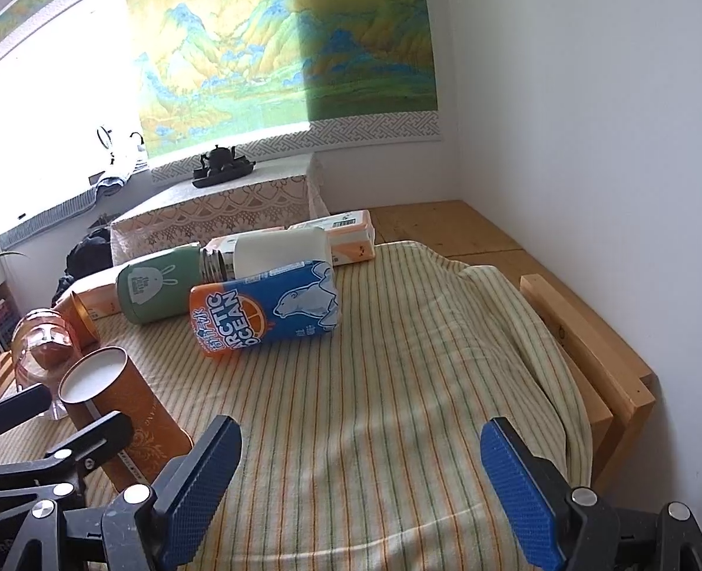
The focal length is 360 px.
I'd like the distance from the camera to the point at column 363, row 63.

1.48 m

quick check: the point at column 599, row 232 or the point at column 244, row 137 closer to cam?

the point at column 599, row 232

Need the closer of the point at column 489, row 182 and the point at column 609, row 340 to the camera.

the point at column 609, row 340

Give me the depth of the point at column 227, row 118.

1.55 m

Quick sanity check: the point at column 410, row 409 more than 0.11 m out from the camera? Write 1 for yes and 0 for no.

1

